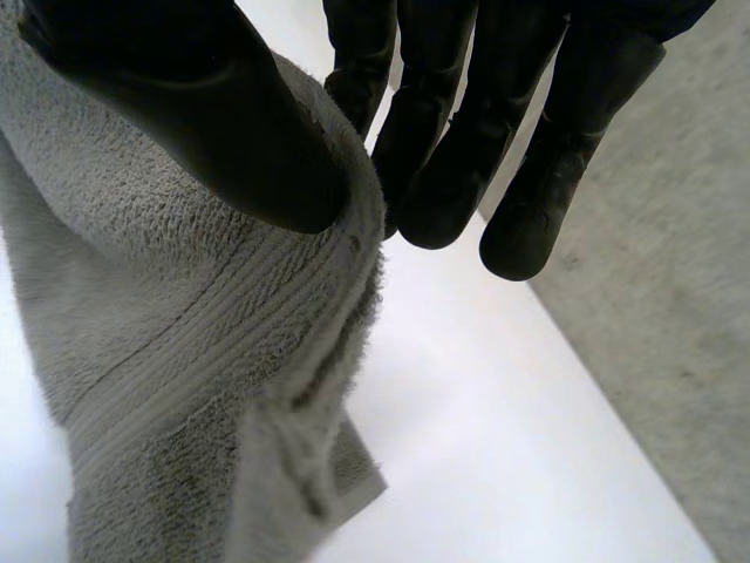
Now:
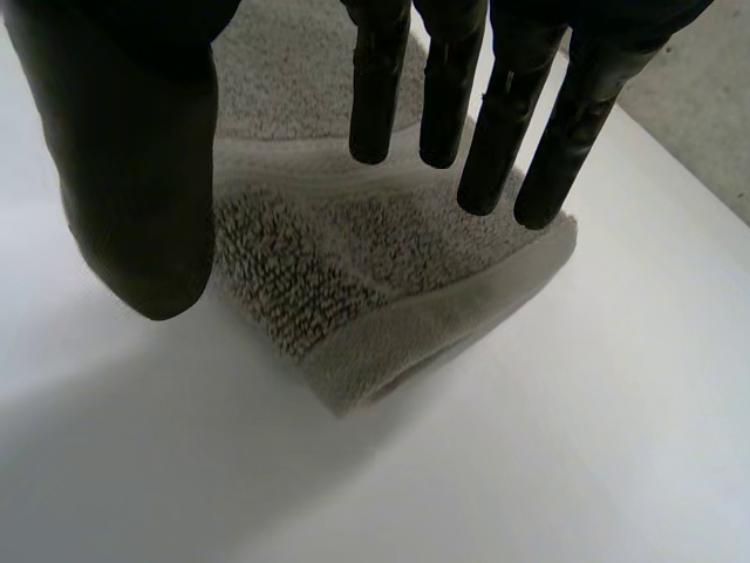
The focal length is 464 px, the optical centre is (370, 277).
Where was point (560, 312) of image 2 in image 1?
[392, 518]
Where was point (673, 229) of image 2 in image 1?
[537, 429]
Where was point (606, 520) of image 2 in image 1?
out of view
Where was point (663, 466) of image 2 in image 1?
out of view
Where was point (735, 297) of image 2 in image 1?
[574, 501]
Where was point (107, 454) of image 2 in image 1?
out of view
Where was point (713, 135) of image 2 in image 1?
[601, 338]
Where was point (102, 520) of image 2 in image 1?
out of view
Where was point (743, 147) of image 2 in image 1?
[623, 354]
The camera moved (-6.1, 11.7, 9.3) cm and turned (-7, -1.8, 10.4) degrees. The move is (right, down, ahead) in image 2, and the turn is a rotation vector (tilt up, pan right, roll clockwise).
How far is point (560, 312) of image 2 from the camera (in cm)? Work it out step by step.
In image 1: (392, 518)
Lens distortion: small
Corrected for the turn = (392, 518) rotated by (7, 1.8, -10.4) degrees = (441, 442)
Parallax in y = 442 − 312 = 130 px
Pixels from centre = 442 − 277 = 165 px
Depth = (focal length × move down − pixels from centre × move ahead) / parallax = (464 × 11.7 − 165 × 9.3) / 130 = (5428.8 − 1534.5) / 130 = 3894.3 / 130 = 30.0 cm
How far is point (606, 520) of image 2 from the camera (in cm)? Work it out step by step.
In image 1: out of view, so can't triangulate
Depth ≈ 23.2 cm
